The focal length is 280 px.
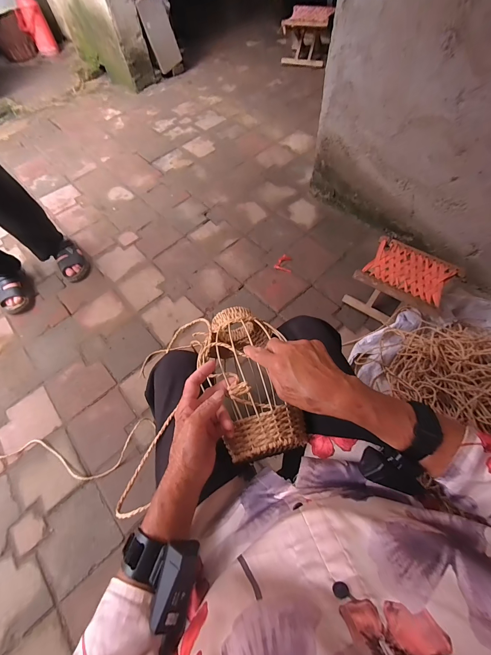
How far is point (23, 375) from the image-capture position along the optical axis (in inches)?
41.27

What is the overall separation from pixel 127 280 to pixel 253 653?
125.2 centimetres

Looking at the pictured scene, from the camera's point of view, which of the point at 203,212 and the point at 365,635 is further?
the point at 203,212

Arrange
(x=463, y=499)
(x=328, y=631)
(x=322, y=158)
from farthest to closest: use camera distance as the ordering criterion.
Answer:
(x=322, y=158) → (x=463, y=499) → (x=328, y=631)

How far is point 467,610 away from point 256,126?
2.186m

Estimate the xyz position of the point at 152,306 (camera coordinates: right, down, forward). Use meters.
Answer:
(-0.386, -0.087, 1.156)

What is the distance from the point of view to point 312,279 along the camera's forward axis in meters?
1.185

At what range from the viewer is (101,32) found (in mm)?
1867

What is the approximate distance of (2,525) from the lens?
810 millimetres

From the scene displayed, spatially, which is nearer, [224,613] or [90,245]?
[224,613]

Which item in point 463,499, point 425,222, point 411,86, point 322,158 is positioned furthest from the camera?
point 322,158

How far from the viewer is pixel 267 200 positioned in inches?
55.90

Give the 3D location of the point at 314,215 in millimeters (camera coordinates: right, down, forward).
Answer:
(334, -547, 1352)

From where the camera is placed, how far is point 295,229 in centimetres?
133.4

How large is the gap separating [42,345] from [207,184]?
3.674 feet

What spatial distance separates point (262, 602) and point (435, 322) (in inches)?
40.18

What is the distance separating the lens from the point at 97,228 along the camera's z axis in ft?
4.613

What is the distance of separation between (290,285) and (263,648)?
1.069 metres

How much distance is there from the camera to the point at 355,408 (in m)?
0.312

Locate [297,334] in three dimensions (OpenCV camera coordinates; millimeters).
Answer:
(92, 12, 492)

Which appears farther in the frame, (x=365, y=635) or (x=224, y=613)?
(x=224, y=613)

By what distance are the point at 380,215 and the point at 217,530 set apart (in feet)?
4.377

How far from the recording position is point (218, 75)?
2115 mm
